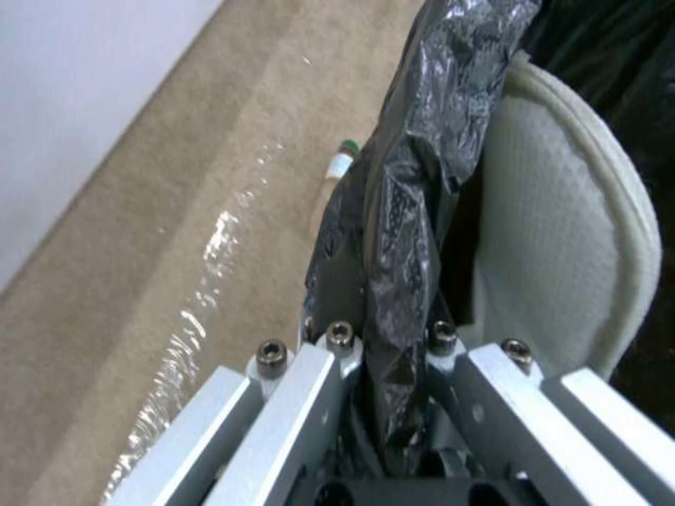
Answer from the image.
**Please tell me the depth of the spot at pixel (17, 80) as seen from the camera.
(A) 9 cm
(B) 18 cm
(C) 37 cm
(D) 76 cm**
(C) 37 cm

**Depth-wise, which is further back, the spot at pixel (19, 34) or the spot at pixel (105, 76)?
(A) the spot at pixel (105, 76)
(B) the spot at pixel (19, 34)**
(A) the spot at pixel (105, 76)

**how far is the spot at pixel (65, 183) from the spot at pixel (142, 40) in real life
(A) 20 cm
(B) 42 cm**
(A) 20 cm

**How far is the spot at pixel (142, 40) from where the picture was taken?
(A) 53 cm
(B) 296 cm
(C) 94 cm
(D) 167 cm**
(A) 53 cm

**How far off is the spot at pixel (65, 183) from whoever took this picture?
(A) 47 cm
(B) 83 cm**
(A) 47 cm

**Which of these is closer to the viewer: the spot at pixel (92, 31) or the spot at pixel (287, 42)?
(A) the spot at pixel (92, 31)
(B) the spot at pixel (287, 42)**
(A) the spot at pixel (92, 31)

